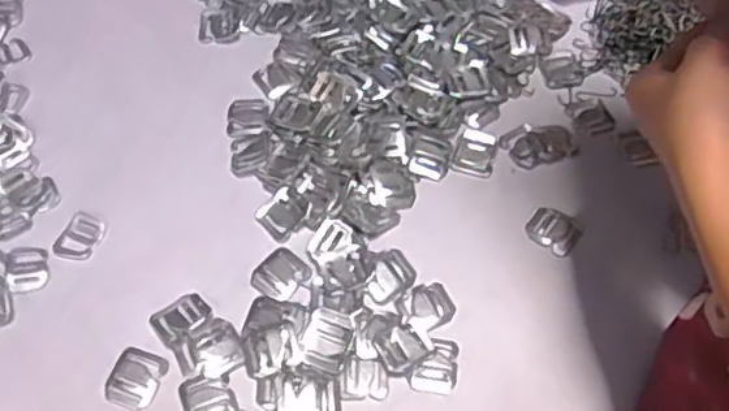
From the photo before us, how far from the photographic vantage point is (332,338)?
475mm

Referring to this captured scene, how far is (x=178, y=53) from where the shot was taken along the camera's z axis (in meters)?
0.613

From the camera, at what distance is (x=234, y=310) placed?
1.627 feet

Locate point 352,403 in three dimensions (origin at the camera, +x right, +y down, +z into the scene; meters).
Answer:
(-0.008, 0.120, 0.466)

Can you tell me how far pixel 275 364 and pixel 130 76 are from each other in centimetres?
27.1

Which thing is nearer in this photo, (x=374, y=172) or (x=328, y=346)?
(x=328, y=346)

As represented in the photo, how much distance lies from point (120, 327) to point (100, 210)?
9.3cm

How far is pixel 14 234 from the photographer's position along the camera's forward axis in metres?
0.519

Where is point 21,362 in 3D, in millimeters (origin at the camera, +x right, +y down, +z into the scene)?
(-211, 97, 473)

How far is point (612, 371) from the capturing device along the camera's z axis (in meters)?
0.476

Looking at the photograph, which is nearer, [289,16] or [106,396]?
[106,396]

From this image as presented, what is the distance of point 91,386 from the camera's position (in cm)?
46.4

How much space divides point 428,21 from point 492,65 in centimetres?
6.4

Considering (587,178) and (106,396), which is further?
(587,178)

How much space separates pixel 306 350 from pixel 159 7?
0.335 m

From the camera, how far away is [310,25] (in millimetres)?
623

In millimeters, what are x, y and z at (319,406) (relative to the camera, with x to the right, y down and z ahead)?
(-27, 121, 460)

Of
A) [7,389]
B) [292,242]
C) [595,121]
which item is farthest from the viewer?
[595,121]

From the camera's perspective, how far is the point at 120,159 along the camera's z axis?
1.832 feet

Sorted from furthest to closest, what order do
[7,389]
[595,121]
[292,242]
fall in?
[595,121] > [292,242] > [7,389]

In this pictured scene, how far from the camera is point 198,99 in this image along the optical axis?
0.588 metres

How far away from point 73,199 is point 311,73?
19.8 centimetres

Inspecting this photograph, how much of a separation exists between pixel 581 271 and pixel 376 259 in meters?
0.139
